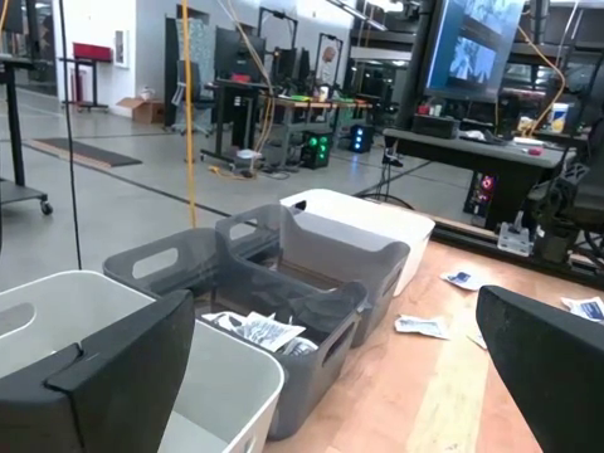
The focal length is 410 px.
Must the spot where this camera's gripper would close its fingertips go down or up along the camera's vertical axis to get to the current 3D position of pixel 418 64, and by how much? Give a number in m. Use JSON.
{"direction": "up", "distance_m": 0.426}

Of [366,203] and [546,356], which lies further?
[366,203]

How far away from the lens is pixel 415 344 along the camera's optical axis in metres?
0.418

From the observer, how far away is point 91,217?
95.53 inches

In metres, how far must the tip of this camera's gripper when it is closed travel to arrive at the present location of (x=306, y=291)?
0.268

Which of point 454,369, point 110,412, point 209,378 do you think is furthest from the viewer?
point 454,369

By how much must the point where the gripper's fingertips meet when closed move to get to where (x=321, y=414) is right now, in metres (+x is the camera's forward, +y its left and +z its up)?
(0.198, -0.006, -0.123)

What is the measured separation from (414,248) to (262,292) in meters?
0.200

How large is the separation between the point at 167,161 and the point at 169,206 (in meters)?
1.235

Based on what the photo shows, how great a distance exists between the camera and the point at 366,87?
467.6cm

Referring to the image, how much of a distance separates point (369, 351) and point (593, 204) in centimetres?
45.1

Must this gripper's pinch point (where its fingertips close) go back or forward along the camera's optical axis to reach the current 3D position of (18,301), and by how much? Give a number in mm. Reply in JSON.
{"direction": "forward", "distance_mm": 152}

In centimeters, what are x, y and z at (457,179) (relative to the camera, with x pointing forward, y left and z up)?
(473.0, -179.0, 54.4)

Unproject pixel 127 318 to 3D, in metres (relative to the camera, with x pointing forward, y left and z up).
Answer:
(0.086, 0.037, -0.020)

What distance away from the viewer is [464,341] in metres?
0.436

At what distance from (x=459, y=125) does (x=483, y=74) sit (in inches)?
8.83

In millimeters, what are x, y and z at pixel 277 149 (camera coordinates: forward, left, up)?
(4277, 260, 809)

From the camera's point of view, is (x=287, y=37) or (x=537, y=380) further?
(x=287, y=37)

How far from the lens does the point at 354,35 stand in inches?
184.37

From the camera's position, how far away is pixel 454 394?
351mm

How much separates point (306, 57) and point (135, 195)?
2.244 m

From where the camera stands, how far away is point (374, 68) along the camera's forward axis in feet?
14.969

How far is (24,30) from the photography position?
2238 mm

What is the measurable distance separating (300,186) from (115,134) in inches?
93.70

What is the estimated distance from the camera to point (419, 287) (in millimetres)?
548

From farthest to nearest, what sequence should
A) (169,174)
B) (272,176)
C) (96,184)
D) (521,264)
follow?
(272,176) → (169,174) → (96,184) → (521,264)

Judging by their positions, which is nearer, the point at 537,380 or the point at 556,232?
the point at 537,380
